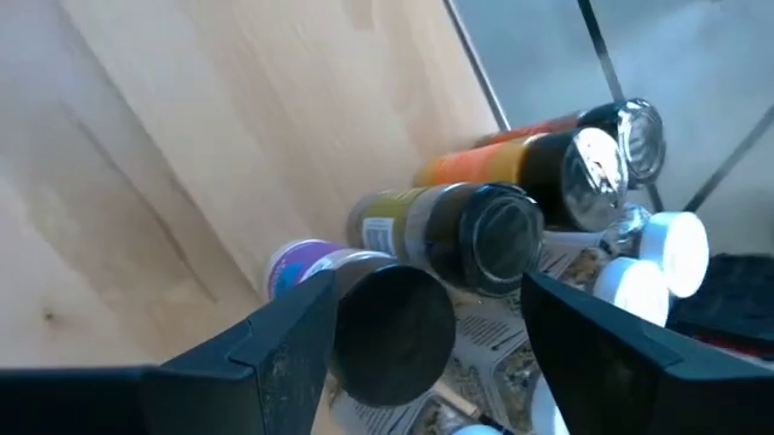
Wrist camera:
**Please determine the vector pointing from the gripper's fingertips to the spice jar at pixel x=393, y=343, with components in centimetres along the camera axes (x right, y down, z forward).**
[-1.0, 1.9, 1.0]

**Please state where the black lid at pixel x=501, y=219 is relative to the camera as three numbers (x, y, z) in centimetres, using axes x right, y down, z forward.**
[4.0, 0.0, 14.6]

